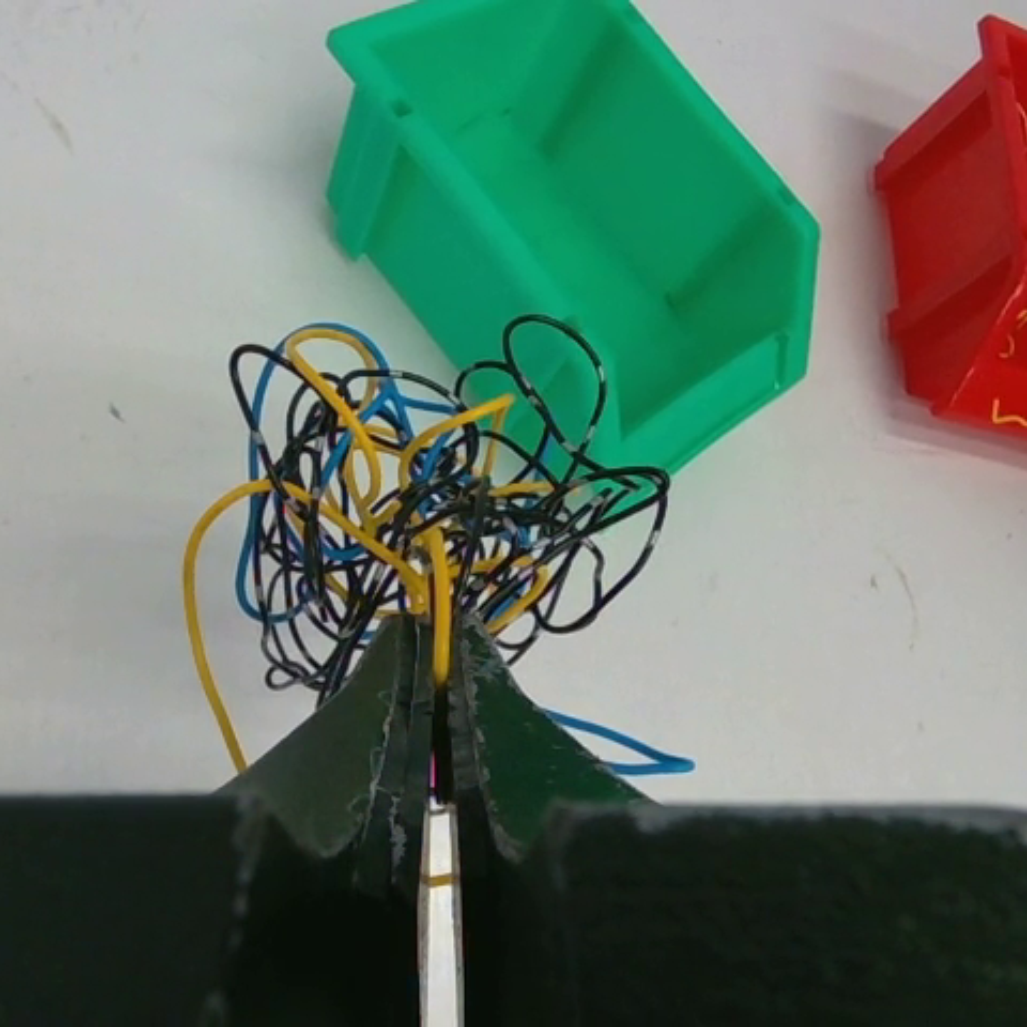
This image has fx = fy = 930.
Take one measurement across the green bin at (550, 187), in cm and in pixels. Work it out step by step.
Actual span ~ 13.0 cm
Edge pixels: (426, 325), (700, 90)
Span in the image = sqrt((700 - 426)**2 + (325 - 90)**2) = 361 px
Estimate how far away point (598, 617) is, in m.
0.341
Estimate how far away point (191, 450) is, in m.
0.318
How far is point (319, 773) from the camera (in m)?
0.083
